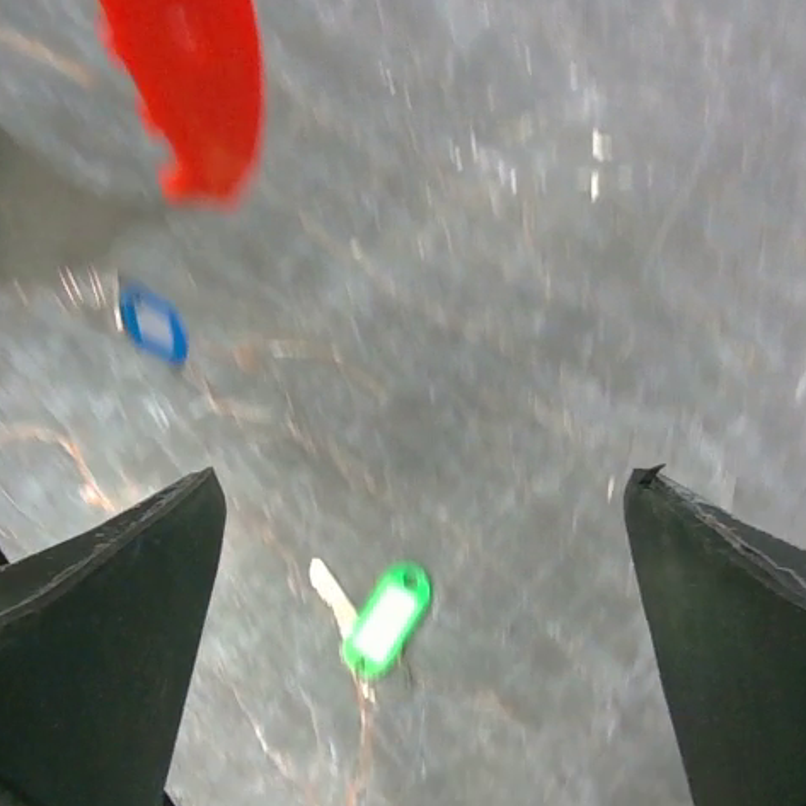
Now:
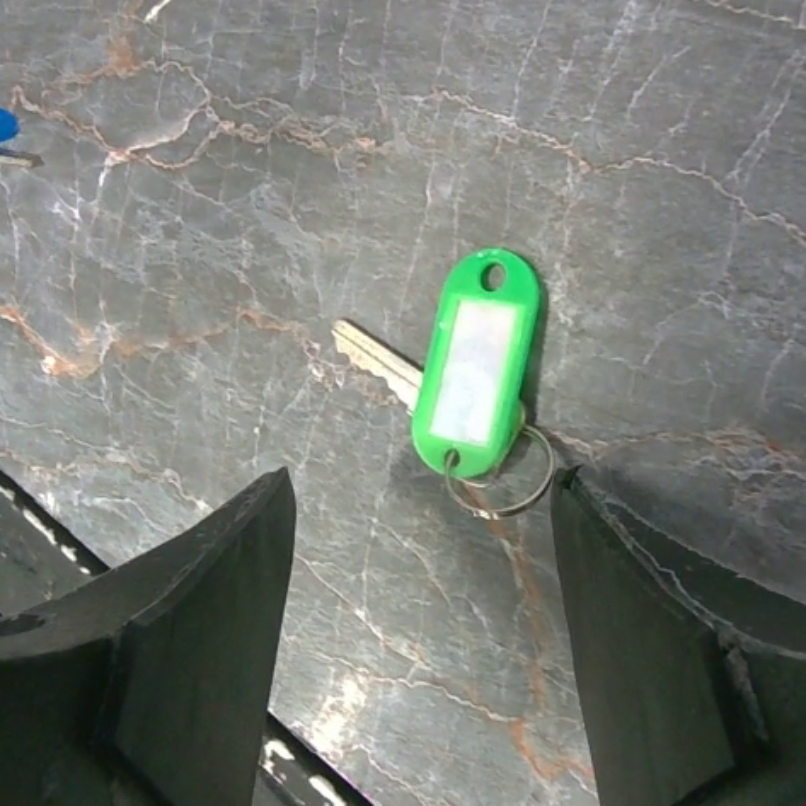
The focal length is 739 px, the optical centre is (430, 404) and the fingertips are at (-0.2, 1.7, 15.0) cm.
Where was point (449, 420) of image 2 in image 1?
[367, 643]
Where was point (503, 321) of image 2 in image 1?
[408, 604]
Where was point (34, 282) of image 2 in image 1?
[105, 439]
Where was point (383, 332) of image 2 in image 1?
[342, 582]
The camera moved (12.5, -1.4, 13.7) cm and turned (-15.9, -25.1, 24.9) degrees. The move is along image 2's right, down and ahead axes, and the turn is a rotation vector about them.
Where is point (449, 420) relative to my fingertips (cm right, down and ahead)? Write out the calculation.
In image 1: (367, 643)
Lens distortion: small
With the camera's turn undone = (367, 643) rotated by (15.9, 25.1, -24.9) degrees = (757, 376)
Disparity in x = 757 - 449 = 308 px
Pixels from centre = 757 - 430 = 327 px
Depth = (focal length * move right - pixels from centre * move ahead) / disparity = (739 * 12.5 - 327 * 13.7) / 308 = (9237.5 - 4479.9) / 308 = 4757.6 / 308 = 15.4 cm
Right of the camera = (x - centre x) * depth / focal length = (449 - 430) * 15.4 / 739 = 0.4 cm
Down from the camera = (y - centre y) * depth / focal length = (420 - 404) * 15.4 / 739 = 0.3 cm
Offset = (right, down, depth) - fingertips = (0.4, 0.3, 15.4) - (-0.2, 1.7, 15.0) = (0.6, -1.4, 0.4) cm
Would closing now pinch that exact spot? maybe
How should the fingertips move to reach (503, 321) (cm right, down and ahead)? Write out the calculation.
In image 1: (408, 604)
Lens distortion: small
With the camera's turn undone = (408, 604) rotated by (15.9, 25.1, -24.9) degrees = (786, 323)
Disparity in x = 786 - 503 = 283 px
Pixels from centre = 786 - 430 = 356 px
Depth = (focal length * move right - pixels from centre * move ahead) / disparity = (739 * 12.5 - 356 * 13.7) / 283 = (9237.5 - 4877.2) / 283 = 4360.3 / 283 = 15.4 cm
Right of the camera = (x - centre x) * depth / focal length = (503 - 430) * 15.4 / 739 = 1.5 cm
Down from the camera = (y - centre y) * depth / focal length = (321 - 404) * 15.4 / 739 = -1.7 cm
Offset = (right, down, depth) - fingertips = (1.5, -1.7, 15.4) - (-0.2, 1.7, 15.0) = (1.7, -3.4, 0.4) cm
Would closing now pinch that exact spot? no
